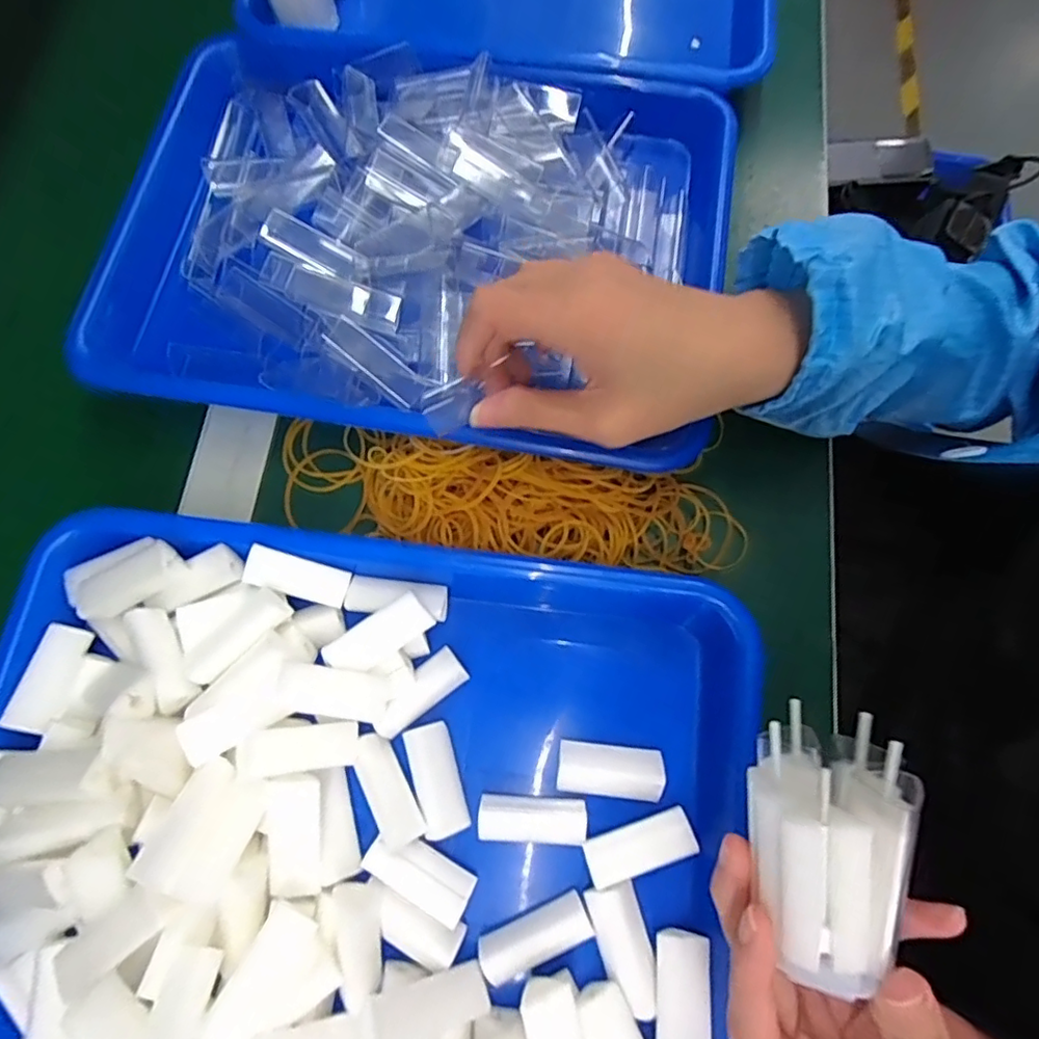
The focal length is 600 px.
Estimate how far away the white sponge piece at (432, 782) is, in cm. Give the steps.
Edge pixels: (422, 725), (450, 837)
Physical size ≈ 5.1 cm
Size in the image = √((450 − 422)² + (837 − 725)²) = 115 px
Depth = focal length × physical size / size in the image = 600 × 5.1 / 115 = 26.6 cm
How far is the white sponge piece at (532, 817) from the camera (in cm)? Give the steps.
Edge pixels: (477, 817), (587, 823)
Physical size ≈ 4.8 cm
Size in the image = √((587 − 477)² + (823 − 817)²) = 110 px
Depth = focal length × physical size / size in the image = 600 × 4.8 / 110 = 26.2 cm
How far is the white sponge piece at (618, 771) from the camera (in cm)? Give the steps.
Edge pixels: (557, 765), (666, 778)
Physical size ≈ 4.8 cm
Size in the image = √((666 − 557)² + (778 − 765)²) = 110 px
Depth = focal length × physical size / size in the image = 600 × 4.8 / 110 = 26.2 cm
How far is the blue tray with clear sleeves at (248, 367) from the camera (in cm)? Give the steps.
Edge pixels: (123, 206), (722, 281)
Physical size ≈ 34.2 cm
Size in the image = √((722 − 123)² + (281 − 206)²) = 604 px
Depth = focal length × physical size / size in the image = 600 × 34.2 / 604 = 34.0 cm
